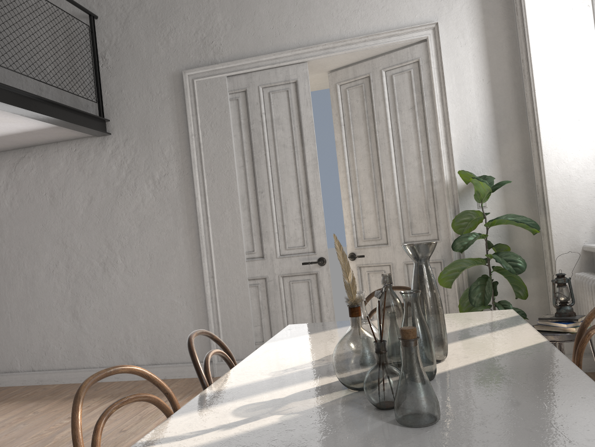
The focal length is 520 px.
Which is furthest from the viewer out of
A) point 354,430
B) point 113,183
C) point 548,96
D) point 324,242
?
point 113,183

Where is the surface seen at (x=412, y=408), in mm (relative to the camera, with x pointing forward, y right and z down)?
(1131, 253, 395)

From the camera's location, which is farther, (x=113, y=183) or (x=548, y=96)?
(x=113, y=183)

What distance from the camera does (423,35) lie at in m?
4.45

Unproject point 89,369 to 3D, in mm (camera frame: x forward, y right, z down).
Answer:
(5199, -2096, 1430)

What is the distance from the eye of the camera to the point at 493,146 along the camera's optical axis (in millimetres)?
4339

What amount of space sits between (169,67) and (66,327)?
282cm

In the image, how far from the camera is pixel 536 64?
3.92 metres

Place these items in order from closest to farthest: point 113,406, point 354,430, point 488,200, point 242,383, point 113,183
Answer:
1. point 354,430
2. point 113,406
3. point 242,383
4. point 488,200
5. point 113,183

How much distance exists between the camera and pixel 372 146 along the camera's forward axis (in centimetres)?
485

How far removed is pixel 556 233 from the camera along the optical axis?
12.8 feet

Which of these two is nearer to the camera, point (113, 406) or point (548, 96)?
point (113, 406)

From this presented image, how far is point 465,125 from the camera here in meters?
4.39

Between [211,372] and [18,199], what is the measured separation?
8.97ft

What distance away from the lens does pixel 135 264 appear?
510 centimetres

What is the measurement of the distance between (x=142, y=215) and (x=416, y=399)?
172 inches

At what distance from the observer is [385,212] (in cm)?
478

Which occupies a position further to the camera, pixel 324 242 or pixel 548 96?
pixel 324 242

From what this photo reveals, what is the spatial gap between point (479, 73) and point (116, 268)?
12.6ft

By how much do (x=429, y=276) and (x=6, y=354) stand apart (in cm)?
530

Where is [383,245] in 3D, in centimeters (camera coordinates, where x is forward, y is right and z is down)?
(482, 80, 16)

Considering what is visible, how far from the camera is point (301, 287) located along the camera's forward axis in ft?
15.6

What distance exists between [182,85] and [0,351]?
3.41 metres
